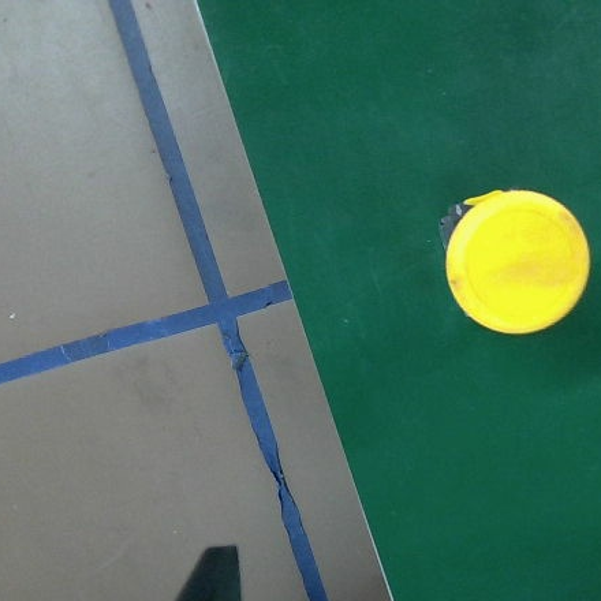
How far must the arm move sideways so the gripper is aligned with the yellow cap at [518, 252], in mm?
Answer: The lateral move that lines the hand up with the yellow cap at [518, 252] is 26 mm right.
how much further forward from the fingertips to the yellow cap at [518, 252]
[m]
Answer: The fingertips would come level with the yellow cap at [518, 252] after a forward move of 0.026 m.
